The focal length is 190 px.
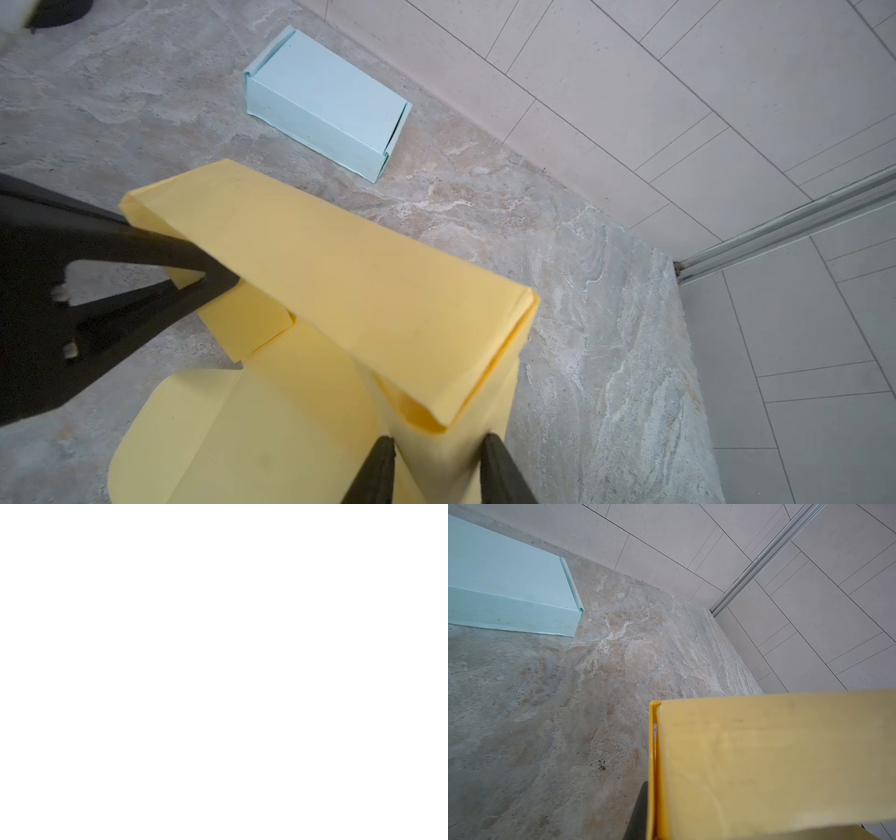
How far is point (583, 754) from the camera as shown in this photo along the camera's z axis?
181 mm

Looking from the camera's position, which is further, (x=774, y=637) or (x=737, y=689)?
(x=774, y=637)

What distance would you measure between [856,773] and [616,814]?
7.30 inches

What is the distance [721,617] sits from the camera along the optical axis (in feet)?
2.68

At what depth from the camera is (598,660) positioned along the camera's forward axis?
0.859 ft

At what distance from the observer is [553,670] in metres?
0.21

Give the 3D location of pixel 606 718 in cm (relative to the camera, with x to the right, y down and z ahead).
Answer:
(-8.1, 5.3, 22.0)

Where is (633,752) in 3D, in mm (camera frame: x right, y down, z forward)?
(-47, 91, 218)

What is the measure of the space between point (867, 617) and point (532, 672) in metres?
0.77

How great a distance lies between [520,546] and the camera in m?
0.23

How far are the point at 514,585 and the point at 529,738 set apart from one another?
5.96 inches

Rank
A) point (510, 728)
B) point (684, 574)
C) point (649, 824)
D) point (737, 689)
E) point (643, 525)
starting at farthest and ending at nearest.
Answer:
1. point (684, 574)
2. point (737, 689)
3. point (643, 525)
4. point (510, 728)
5. point (649, 824)

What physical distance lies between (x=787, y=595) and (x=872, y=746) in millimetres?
728

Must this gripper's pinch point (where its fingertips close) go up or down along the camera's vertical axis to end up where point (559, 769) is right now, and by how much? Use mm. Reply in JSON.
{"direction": "down", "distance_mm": 28}

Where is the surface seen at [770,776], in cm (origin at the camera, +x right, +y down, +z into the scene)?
(2.9, 2.9, 5.6)

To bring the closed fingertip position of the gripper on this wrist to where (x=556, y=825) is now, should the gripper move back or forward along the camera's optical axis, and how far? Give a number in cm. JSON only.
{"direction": "forward", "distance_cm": 4.8}

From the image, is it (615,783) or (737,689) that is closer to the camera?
(615,783)

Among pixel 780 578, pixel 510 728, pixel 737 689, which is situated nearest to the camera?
pixel 510 728

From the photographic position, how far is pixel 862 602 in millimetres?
560

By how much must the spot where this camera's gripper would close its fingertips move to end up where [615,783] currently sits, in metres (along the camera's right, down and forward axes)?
(-0.051, 0.053, 0.095)

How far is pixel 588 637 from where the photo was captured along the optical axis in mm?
275

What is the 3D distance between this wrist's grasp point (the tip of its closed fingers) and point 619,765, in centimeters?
12.6

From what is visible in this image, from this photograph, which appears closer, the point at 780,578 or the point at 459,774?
the point at 459,774

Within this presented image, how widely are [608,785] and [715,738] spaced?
0.17m

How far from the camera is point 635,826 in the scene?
0.06m

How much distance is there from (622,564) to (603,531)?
0.272ft

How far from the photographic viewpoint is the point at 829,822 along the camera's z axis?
0.167ft
